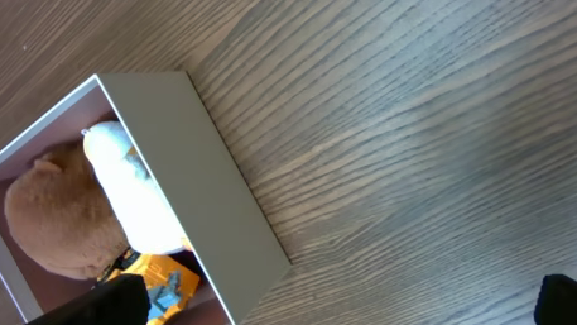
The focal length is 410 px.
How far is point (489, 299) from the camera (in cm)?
30.5
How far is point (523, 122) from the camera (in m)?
0.275
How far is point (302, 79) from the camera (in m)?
0.317
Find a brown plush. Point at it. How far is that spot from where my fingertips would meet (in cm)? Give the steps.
Where the fingertips would meet: at (335, 298), depth ≈ 9.5 cm
Brown plush: at (66, 230), depth ≈ 31.9 cm
Ahead = object depth − fingertip depth = 31.9 − 9.5 = 22.4 cm
Right of the fingertips ≈ -21.1 cm
Down from the fingertips ≈ 3.0 cm
Total distance = √(ahead² + right² + down²) = √(22.4² + (-21.1)² + 3.0²) = 30.9 cm
